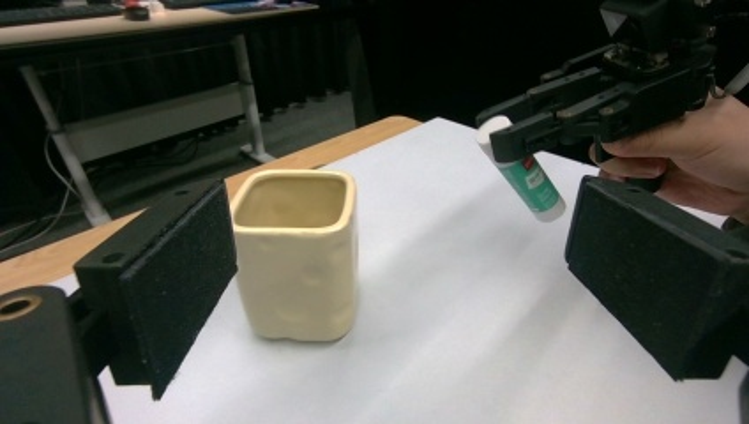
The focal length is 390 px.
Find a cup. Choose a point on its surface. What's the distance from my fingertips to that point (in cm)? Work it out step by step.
Where the fingertips would meet: at (408, 219), depth ~ 11.2 cm
Cup: at (292, 204), depth ~ 30.6 cm
Ahead = object depth - fingertip depth = 30.6 - 11.2 = 19.4 cm
Right of the fingertips ~ -7.5 cm
Down from the fingertips ~ -0.9 cm
Total distance = sqrt(ahead**2 + right**2 + down**2) = sqrt(19.4**2 + (-7.5)**2 + (-0.9)**2) = 20.8 cm
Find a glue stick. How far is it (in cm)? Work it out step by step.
Position in the image: (523, 172)
Opposite edges: (507, 179), (534, 160)
Size in pixels = sqrt((534 - 507)**2 + (179 - 160)**2) = 33 px
True size ~ 2.3 cm
Depth = focal length * true size / size in pixels = 390 * 2.3 / 33 = 27.2 cm
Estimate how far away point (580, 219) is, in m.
0.10
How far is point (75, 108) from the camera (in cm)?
163.6
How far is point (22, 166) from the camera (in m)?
1.36
